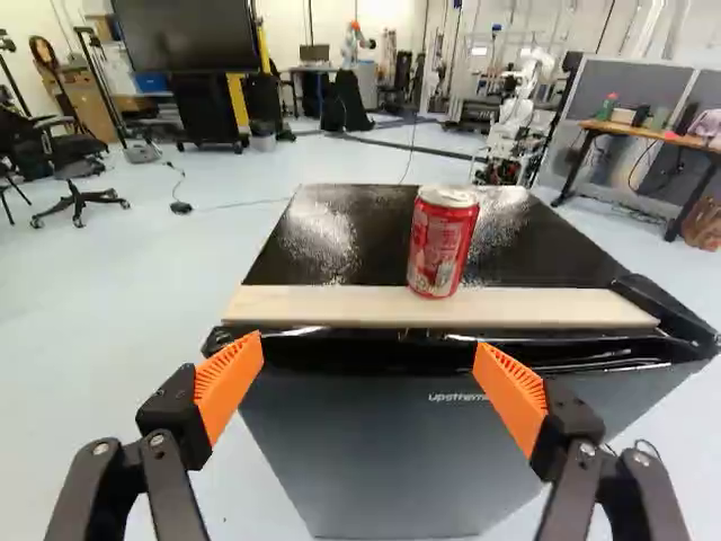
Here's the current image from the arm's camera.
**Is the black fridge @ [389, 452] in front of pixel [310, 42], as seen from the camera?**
yes

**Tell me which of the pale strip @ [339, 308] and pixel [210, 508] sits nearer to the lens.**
the pale strip @ [339, 308]

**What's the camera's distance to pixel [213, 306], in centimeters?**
roughly 137.1 centimeters

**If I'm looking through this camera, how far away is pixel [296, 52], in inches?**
roughly 226.2 inches

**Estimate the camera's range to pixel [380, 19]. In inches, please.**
roughly 247.6 inches

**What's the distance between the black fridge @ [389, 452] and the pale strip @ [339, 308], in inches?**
roughly 8.4 inches

